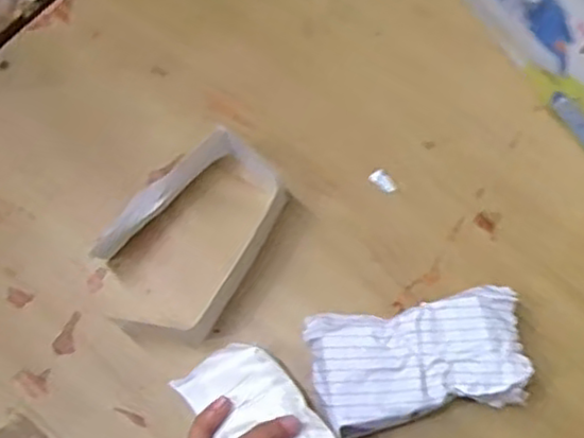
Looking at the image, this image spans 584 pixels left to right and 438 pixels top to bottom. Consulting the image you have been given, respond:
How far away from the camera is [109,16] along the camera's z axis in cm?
54.0

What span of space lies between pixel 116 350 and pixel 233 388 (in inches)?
3.54

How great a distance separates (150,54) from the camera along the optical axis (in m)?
0.53

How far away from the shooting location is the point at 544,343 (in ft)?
1.46

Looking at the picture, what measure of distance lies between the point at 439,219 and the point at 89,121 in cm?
24.1

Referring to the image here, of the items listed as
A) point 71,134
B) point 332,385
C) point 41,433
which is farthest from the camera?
point 71,134

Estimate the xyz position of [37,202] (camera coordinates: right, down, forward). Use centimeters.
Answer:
(-16.1, -1.0, 49.8)

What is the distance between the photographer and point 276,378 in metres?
0.41

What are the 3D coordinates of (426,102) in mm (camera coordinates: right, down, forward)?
(92, -80, 503)

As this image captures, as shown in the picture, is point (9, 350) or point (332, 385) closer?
point (332, 385)

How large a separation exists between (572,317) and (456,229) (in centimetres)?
9.3

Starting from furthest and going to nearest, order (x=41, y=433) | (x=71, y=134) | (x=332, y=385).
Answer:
(x=71, y=134) > (x=41, y=433) > (x=332, y=385)

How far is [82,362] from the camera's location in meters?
0.46

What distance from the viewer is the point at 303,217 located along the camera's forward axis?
0.48 metres

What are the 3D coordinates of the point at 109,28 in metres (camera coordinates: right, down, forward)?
(-0.124, -0.132, 0.537)

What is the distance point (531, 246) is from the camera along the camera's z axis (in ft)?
1.52

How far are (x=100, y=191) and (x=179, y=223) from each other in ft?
0.18

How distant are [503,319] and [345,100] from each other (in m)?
0.19

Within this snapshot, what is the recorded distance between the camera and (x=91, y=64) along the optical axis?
0.53 m

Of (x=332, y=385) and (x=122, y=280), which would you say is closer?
(x=332, y=385)

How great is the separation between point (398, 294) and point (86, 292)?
0.636 ft

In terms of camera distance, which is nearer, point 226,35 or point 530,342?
point 530,342

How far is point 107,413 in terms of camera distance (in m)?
0.46
